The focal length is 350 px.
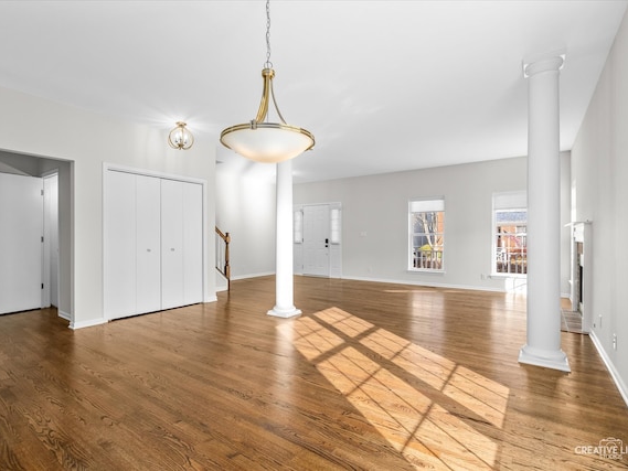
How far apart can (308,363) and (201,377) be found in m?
0.95

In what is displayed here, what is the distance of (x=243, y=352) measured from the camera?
349 cm

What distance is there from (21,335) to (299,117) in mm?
4329

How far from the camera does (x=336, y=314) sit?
520cm

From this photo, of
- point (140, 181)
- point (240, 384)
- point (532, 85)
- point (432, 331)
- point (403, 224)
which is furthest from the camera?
point (403, 224)

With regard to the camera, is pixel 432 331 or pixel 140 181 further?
pixel 140 181

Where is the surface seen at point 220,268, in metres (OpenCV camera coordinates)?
(-2.09, 0.74, 7.69)

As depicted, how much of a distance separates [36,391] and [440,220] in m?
7.71

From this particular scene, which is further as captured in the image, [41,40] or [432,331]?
[432,331]

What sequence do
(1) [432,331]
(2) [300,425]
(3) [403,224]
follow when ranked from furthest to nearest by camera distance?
(3) [403,224] > (1) [432,331] > (2) [300,425]

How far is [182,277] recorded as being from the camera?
18.6 feet

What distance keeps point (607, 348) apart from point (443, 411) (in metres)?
2.03

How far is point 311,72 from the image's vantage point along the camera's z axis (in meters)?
3.51

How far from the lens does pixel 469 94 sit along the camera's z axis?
13.3 feet

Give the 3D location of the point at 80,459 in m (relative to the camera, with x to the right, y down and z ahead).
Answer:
(-1.23, 1.18, 1.80)

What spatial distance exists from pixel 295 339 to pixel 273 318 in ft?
3.51

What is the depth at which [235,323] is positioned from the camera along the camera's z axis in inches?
182

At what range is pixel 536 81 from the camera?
3.23 m

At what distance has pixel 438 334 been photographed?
163 inches

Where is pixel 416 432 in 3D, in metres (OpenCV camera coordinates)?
(0.61, 1.17, 2.08)

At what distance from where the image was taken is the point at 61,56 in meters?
3.15

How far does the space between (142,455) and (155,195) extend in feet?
13.5

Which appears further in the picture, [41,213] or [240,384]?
[41,213]
